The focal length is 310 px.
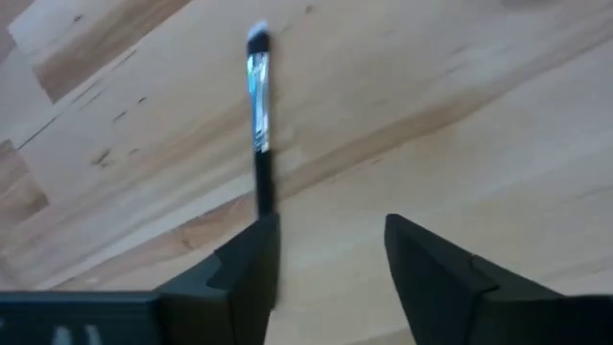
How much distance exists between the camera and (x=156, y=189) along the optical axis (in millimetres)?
168

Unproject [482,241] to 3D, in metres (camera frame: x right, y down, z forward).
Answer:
(0.078, 0.031, 0.137)

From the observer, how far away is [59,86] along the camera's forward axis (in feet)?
0.54

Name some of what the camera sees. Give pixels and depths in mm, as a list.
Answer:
- lone makeup brush [258,134]: 149 mm

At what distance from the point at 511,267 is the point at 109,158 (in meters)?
0.21

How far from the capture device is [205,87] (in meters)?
0.15

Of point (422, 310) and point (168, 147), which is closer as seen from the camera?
point (422, 310)

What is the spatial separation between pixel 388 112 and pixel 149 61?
4.56 inches

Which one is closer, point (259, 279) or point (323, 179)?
point (259, 279)

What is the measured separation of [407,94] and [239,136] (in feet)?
0.26

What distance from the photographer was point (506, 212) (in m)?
0.13

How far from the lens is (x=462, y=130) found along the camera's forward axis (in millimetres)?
129

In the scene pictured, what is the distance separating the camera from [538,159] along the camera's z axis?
126 millimetres

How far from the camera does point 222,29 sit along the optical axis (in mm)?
141

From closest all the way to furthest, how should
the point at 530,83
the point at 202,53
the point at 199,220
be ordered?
the point at 530,83 < the point at 202,53 < the point at 199,220

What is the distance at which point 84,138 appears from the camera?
0.558 ft

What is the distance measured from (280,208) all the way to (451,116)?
0.286 ft

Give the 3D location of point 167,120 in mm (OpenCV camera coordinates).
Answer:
(-69, -26, 157)
